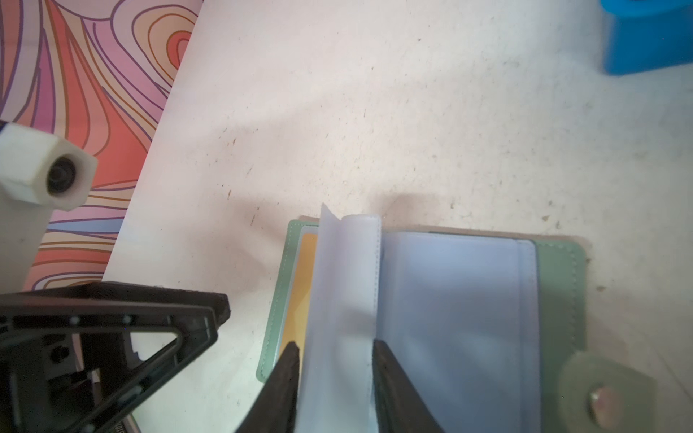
1. What's the range from the camera to the spot at pixel <474, 246>?
A. 4.3 in
B. 7.6 in
A
2. What depth would a depth sensor at the camera report for the spot at pixel <430, 261>?
A. 4.7 in
B. 22.5 in
C. 2.1 in
D. 10.2 in
A
3. Need depth of the spot at pixel <252, 174> from the camera.
A. 18.3 in
B. 2.6 in
C. 9.6 in
D. 5.0 in
C
4. Between the spot at pixel <126, 166> and the spot at pixel <511, 222>, which is nearer the lens?
A. the spot at pixel <511, 222>
B. the spot at pixel <126, 166>
A
5. From the camera's viewpoint, is the spot at pixel <407, 192> closer in than the spot at pixel <270, 118>?
A. No
B. Yes
B
6. What's the as-the-crow-flies distance from the spot at pixel <430, 261> to the spot at pixel <126, 166>?
A. 10.0 in
B. 23.5 in
C. 15.3 in
B
7. Between the spot at pixel <252, 174> and the spot at pixel <474, 246>, how far is it?
A. 17.4 in
B. 8.0 in
B
